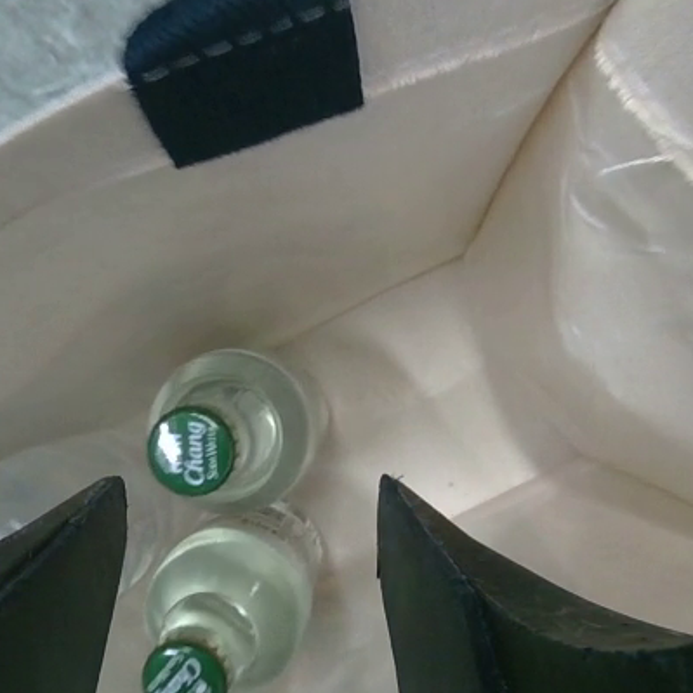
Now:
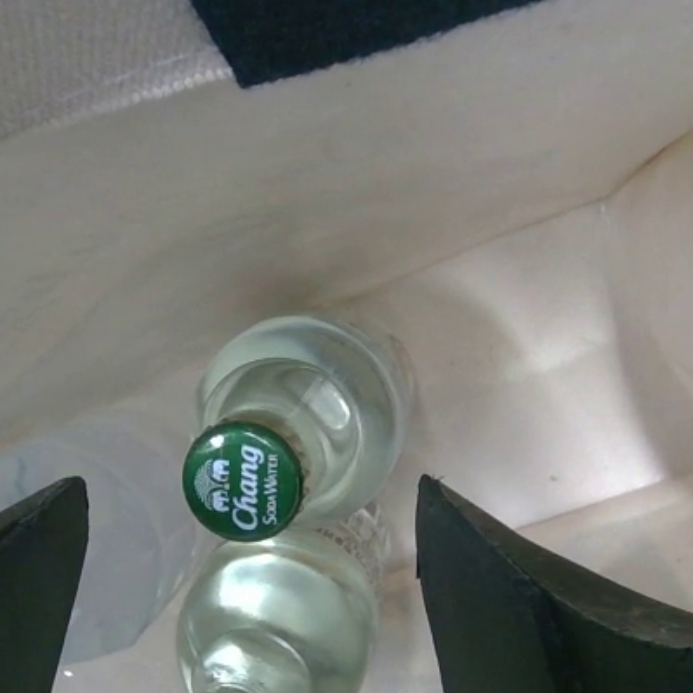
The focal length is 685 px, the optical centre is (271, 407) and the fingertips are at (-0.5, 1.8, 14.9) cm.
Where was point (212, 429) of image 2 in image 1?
[167, 414]
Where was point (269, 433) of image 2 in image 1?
[209, 413]
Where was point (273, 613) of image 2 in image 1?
[224, 582]
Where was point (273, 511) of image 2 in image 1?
[214, 468]
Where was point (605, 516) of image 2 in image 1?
[493, 508]
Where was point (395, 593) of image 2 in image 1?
[330, 596]
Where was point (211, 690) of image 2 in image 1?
[177, 626]
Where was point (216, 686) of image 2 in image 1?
[181, 624]
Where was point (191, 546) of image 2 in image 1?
[156, 531]
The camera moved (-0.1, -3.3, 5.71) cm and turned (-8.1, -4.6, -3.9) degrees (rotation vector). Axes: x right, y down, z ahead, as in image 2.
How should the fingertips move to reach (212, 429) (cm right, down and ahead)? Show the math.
Match in image 1: (167, 414)
Lens distortion: small
Corrected for the turn = (167, 414) rotated by (8.1, 4.6, 3.9) degrees = (225, 312)
Parallax in y = 312 - 429 = -117 px
Pixels from centre = 312 - 407 = -95 px
Depth = (focal length × move down - pixels from centre × move ahead) / parallax = (685 × (-3.3) - (-95) × 5.71) / (-117) = (-2260.5 - (-542.45)) / (-117) = -1718.05 / (-117) = 14.7 cm
Right of the camera = (x - centre x) × depth / focal length = (212 - 271) × 14.7 / 685 = -1.3 cm
Down from the camera = (y - centre y) × depth / focal length = (429 - 407) × 14.7 / 685 = 0.5 cm
Offset = (right, down, depth) - fingertips = (-1.3, 0.5, 14.7) - (-0.5, 1.8, 14.9) = (-0.8, -1.3, -0.2) cm
Would the fingertips close on that exact spot? maybe
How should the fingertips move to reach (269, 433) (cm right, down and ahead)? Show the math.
Match in image 1: (209, 413)
Lens distortion: small
Corrected for the turn = (209, 413) rotated by (8.1, 4.6, 3.9) degrees = (267, 313)
Parallax in y = 313 - 433 = -120 px
Pixels from centre = 313 - 407 = -94 px
Depth = (focal length × move down - pixels from centre × move ahead) / parallax = (685 × (-3.3) - (-94) × 5.71) / (-120) = (-2260.5 - (-536.74)) / (-120) = -1723.76 / (-120) = 14.4 cm
Right of the camera = (x - centre x) × depth / focal length = (269 - 271) × 14.4 / 685 = 0.0 cm
Down from the camera = (y - centre y) × depth / focal length = (433 - 407) × 14.4 / 685 = 0.5 cm
Offset = (right, down, depth) - fingertips = (0.0, 0.5, 14.4) - (-0.5, 1.8, 14.9) = (0.5, -1.3, -0.5) cm
Would the fingertips close on that exact spot? maybe
